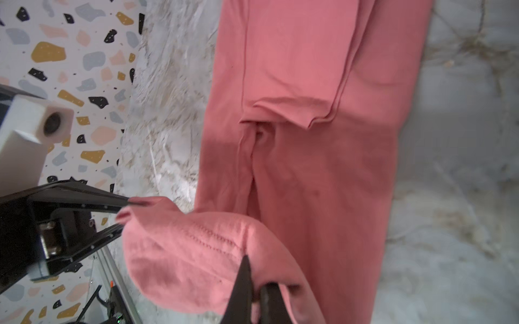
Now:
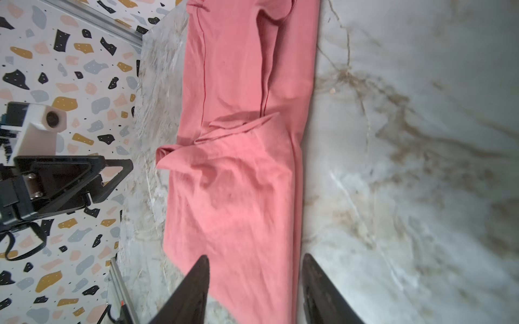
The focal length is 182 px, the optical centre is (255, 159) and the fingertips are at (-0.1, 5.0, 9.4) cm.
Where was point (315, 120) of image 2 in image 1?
[417, 99]
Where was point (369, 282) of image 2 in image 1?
[484, 296]
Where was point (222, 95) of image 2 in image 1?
[272, 70]
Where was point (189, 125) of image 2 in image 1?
[223, 101]
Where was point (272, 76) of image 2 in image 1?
[358, 54]
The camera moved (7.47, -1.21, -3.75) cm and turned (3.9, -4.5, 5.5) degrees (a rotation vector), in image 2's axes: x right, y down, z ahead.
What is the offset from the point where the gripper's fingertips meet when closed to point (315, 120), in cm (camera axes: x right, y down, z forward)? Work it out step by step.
In image 1: (417, 99)
Lens distortion: small
With the camera's turn undone = (417, 99) rotated by (-3.9, 4.5, -5.5) degrees = (434, 92)
Shift in x = 434 - 315 = 119 px
Pixels from centre = 434 - 255 = 179 px
Depth = (focal length * move right - pixels from centre * move ahead) / shift = (182 * 7.47 - 179 * (-3.75)) / 119 = (1359.54 - (-671.25)) / 119 = 2030.79 / 119 = 17.1 cm
Right of the camera: about 5.6 cm
Down from the camera: about -3.5 cm
Offset = (right, down, depth) - fingertips = (5.6, -3.5, 17.1) - (-0.1, 5.0, 9.4) = (5.7, -8.5, 7.7) cm
Is that point where the fingertips would close? no
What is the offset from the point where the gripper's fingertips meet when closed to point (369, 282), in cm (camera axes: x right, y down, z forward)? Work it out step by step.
In image 1: (484, 296)
Lens distortion: small
With the camera's turn undone = (484, 296) rotated by (-3.9, 4.5, -5.5) degrees = (556, 307)
Shift in x = 556 - 369 = 187 px
Pixels from centre = 556 - 255 = 301 px
Depth = (focal length * move right - pixels from centre * move ahead) / shift = (182 * 7.47 - 301 * (-3.75)) / 187 = (1359.54 - (-1128.75)) / 187 = 2488.29 / 187 = 13.3 cm
Right of the camera: about 8.3 cm
Down from the camera: about 8.4 cm
Offset = (right, down, depth) - fingertips = (8.3, 8.4, 13.3) - (-0.1, 5.0, 9.4) = (8.4, 3.4, 3.9) cm
Is that point where the fingertips would close? no
